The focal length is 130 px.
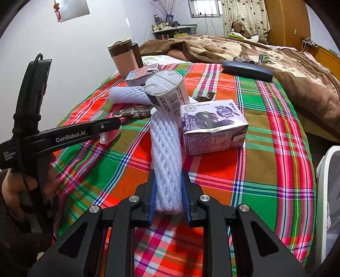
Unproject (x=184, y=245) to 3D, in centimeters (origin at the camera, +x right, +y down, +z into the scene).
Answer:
(1.6, 8.8, 8.5)

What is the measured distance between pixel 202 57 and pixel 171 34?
6.768 ft

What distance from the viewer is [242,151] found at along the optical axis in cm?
13.4

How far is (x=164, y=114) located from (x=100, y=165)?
0.113 m

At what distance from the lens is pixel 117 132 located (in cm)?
19.0

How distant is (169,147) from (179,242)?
89mm

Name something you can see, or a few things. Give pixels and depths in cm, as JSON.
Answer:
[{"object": "purple carton", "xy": [212, 125], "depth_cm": 12.3}]

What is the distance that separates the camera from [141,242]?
91 millimetres

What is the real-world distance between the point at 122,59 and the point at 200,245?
482 mm

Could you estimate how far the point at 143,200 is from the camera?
0.076 m

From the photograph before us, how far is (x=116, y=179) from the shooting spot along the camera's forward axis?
146 mm

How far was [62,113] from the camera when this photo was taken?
891 millimetres

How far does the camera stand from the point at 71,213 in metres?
0.115

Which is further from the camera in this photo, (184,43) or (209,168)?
(184,43)

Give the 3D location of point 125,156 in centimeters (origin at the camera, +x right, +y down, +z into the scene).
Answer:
(-5.4, 2.0, 16.7)

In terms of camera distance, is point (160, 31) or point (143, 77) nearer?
point (143, 77)

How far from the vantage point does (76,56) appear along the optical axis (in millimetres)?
834

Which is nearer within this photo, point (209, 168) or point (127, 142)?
point (209, 168)
